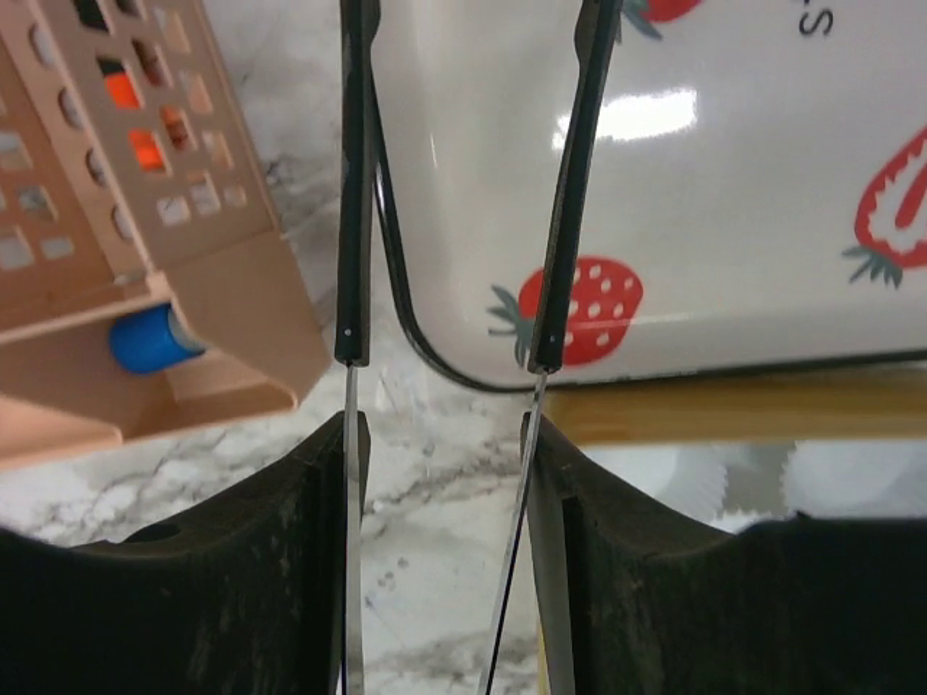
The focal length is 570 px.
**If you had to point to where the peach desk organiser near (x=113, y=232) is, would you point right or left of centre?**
left

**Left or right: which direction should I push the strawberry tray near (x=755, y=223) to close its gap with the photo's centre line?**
left

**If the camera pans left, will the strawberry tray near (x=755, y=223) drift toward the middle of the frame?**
no

